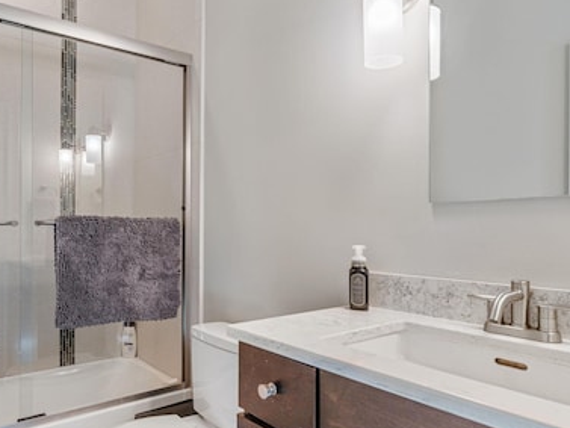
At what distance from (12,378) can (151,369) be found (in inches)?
25.2

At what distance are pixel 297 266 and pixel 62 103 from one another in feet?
4.95

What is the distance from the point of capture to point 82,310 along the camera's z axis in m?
1.56

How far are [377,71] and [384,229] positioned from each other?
0.46 meters

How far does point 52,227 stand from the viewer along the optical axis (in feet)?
6.24

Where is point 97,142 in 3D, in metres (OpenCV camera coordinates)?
(-0.96, -0.36, 2.06)

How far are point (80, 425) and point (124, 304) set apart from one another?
0.52 meters

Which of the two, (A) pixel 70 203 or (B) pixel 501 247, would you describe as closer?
(B) pixel 501 247

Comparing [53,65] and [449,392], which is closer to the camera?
[449,392]

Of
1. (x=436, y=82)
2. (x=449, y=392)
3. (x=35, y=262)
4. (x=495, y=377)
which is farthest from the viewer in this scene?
(x=35, y=262)

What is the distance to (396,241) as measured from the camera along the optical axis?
1.22 m

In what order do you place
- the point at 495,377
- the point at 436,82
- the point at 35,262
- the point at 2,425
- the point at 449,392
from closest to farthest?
the point at 449,392 → the point at 495,377 → the point at 436,82 → the point at 2,425 → the point at 35,262

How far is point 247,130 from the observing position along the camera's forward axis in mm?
1746

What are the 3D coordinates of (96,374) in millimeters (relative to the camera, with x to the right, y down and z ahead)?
(-974, 825, 2003)

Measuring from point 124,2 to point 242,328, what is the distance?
245 cm

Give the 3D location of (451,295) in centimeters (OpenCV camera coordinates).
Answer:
(41, 21, 107)

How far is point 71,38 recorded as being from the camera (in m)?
1.76

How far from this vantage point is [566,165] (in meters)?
0.96

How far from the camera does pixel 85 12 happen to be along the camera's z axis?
241 centimetres

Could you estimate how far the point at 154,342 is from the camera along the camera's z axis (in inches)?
82.2

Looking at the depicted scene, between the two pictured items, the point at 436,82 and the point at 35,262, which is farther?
the point at 35,262

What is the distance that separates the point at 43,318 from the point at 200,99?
4.34 ft

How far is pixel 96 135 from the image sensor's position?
6.76ft
